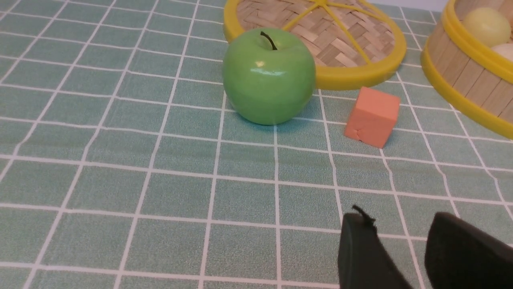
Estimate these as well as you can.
In reality, the orange cube is 3.8 cm wide.
Seen from the camera, of the basket at (469, 72) and the orange cube the further one is the basket.
Width-wise, the green apple comes in at 7.6 cm.
The green apple at (267, 61) and the basket at (469, 72) sit about 22.2 cm from each other.
